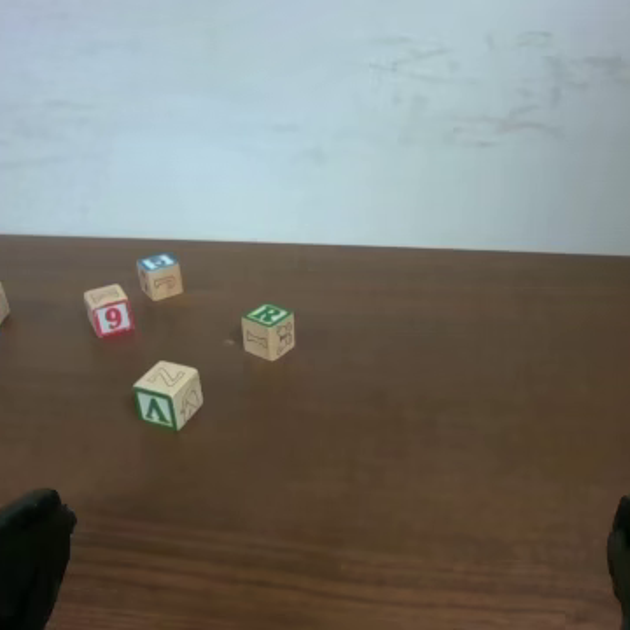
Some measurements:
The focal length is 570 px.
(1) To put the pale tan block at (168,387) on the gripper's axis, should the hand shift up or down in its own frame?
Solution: Down
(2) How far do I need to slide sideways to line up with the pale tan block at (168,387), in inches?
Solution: Left 4.2 in
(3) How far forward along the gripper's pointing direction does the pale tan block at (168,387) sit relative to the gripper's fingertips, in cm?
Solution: Approximately 23.3 cm
